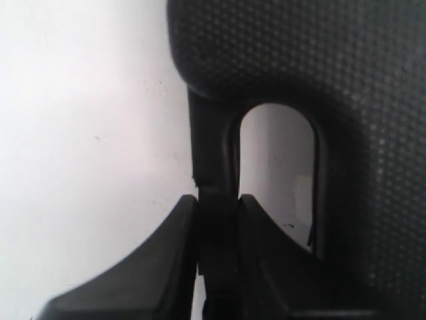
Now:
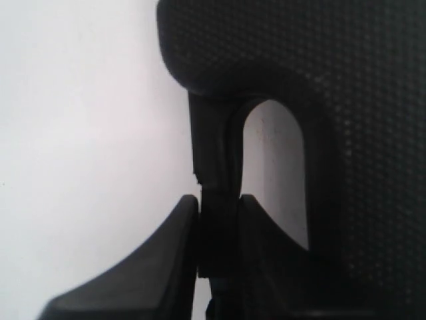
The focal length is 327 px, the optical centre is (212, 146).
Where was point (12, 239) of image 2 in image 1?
out of view
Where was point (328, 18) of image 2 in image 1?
moved
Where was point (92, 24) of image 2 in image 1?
out of view
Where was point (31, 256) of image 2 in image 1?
out of view
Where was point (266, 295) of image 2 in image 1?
on the gripper
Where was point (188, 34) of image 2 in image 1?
moved
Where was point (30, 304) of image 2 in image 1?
out of view
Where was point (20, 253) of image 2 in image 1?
out of view
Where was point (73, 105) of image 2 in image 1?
out of view
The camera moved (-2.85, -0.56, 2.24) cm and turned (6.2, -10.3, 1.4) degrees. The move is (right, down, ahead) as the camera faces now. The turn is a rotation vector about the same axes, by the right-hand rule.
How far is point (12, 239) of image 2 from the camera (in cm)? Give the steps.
Same point in image 1: out of view, so can't triangulate
Depth ≈ 24.4 cm
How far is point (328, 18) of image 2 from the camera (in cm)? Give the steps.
Same point in image 1: it moved, so can't triangulate
Depth ≈ 7.0 cm
